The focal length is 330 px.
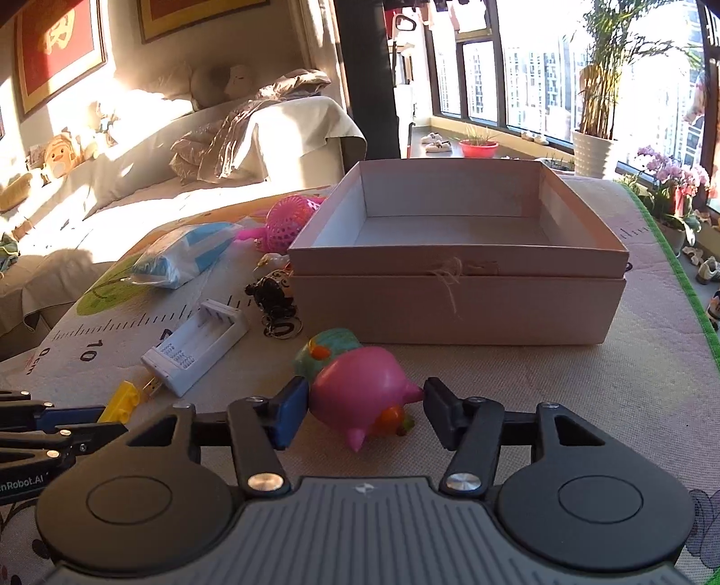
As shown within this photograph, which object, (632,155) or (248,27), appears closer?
(248,27)

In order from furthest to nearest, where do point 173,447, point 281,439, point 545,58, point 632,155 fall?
point 545,58
point 632,155
point 281,439
point 173,447

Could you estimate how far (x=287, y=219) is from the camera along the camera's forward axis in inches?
11.87

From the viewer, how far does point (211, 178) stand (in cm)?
90.7

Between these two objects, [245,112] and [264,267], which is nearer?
[264,267]

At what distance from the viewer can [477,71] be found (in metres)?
2.637

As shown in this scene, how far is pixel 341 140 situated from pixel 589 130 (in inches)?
59.13

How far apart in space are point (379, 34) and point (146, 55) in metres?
1.169

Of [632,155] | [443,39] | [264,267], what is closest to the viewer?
[264,267]

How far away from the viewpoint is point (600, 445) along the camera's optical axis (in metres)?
0.061

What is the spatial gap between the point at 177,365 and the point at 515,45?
10.746 ft

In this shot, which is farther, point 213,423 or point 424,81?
point 424,81

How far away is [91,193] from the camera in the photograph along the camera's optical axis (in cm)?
118.7

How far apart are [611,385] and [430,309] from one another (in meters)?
0.121

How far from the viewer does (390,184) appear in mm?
344

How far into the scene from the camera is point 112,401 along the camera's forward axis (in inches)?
6.77

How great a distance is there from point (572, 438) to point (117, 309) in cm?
39.4

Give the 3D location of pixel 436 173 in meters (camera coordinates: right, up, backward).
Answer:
(0.075, 0.137, -0.327)

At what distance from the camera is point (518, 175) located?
0.995 ft

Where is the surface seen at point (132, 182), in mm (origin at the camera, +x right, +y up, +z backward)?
(-1092, 581, -1229)

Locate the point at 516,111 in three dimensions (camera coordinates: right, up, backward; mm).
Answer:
(1380, 1759, -2452)

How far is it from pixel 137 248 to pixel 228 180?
576 mm

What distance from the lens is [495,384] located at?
174 mm
